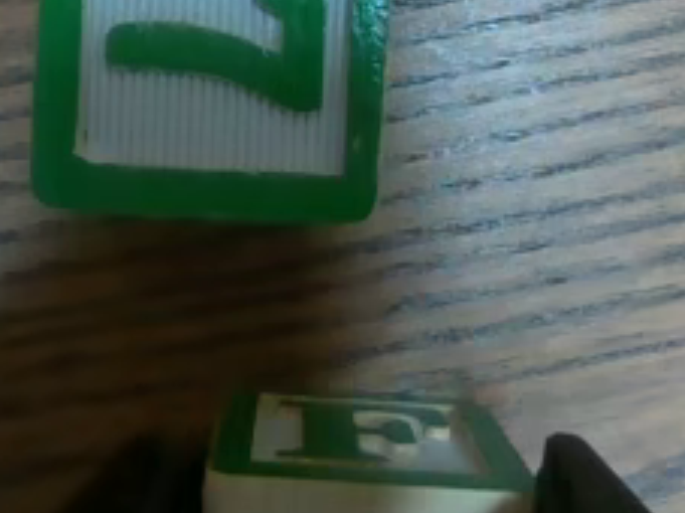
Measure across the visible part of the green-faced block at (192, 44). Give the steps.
Physical span ~ 2.9 cm
Edge pixels: (41, 35), (384, 56)
Apparent span = sqrt((384 - 41)**2 + (56 - 35)**2) = 344 px
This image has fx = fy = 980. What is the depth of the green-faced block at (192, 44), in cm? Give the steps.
Depth = focal length * physical span / apparent span = 980 * 2.9 / 344 = 8.3 cm
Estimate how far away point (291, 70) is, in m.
0.08
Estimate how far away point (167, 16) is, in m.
0.08
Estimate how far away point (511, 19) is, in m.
0.11
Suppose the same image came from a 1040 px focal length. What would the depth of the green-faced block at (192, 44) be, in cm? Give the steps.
Depth = focal length * physical span / apparent span = 1040 * 2.9 / 344 = 8.8 cm
